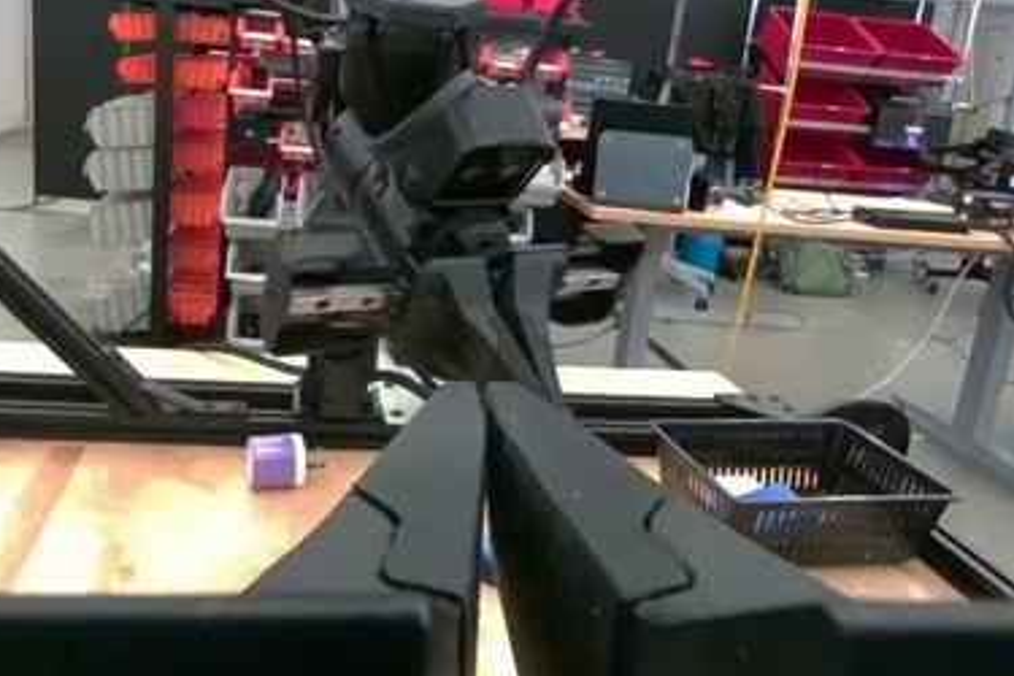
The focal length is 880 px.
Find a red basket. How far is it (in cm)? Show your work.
Pixel: (915, 47)
Edges: (871, 40), (959, 54)
Size in the image = sqrt((959 - 871)^2 + (54 - 40)^2) = 89 px
Physical size: about 46.8 cm
Distance = focal length * physical size / size in the image = 880 * 46.8 / 89 = 462.7 cm
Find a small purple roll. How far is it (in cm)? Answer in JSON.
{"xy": [271, 450], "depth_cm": 56.3}
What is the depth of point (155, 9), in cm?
243.4
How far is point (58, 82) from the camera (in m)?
3.733
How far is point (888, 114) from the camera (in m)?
4.614
